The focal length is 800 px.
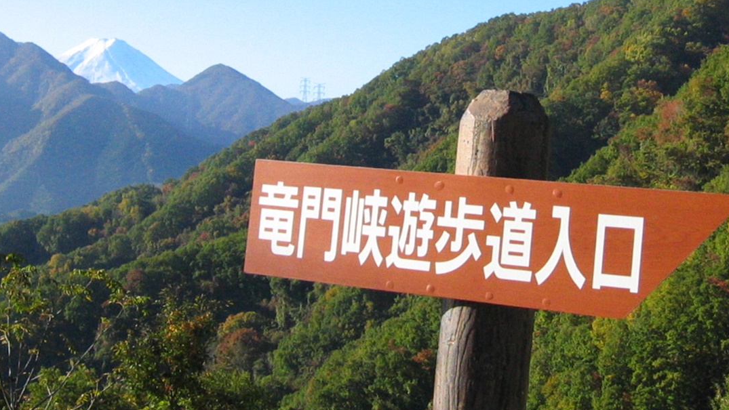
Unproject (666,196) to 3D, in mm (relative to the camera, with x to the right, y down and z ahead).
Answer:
(632, -17, 1652)

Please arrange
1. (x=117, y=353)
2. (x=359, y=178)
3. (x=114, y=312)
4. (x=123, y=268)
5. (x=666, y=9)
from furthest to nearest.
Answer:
(x=666, y=9), (x=123, y=268), (x=114, y=312), (x=117, y=353), (x=359, y=178)

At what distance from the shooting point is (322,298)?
5339 centimetres

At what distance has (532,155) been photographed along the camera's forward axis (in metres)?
1.90

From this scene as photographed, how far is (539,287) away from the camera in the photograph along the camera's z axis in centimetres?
174

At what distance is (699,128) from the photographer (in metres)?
39.8

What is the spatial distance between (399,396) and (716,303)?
47.8 ft

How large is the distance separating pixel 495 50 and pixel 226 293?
1575 inches

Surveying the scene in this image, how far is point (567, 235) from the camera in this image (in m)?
1.73

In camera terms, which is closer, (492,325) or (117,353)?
(492,325)

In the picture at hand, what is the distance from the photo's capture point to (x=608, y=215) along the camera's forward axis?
170cm

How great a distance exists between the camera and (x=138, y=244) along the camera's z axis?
63840 mm

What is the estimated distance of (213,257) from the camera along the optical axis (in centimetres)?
5110

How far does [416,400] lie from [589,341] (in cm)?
994

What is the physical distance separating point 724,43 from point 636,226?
61524 millimetres

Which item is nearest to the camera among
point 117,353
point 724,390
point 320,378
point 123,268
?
point 117,353

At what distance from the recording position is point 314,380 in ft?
134

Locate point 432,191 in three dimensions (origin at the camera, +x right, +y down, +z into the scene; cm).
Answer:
(16, -3, 189)

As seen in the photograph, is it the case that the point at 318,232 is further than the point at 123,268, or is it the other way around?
the point at 123,268

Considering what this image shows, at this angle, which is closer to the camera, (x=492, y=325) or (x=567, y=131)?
(x=492, y=325)

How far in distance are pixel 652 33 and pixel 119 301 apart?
54948 mm

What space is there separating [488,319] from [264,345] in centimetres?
5127

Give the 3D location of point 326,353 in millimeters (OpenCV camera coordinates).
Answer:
(-2197, 8712, 47346)
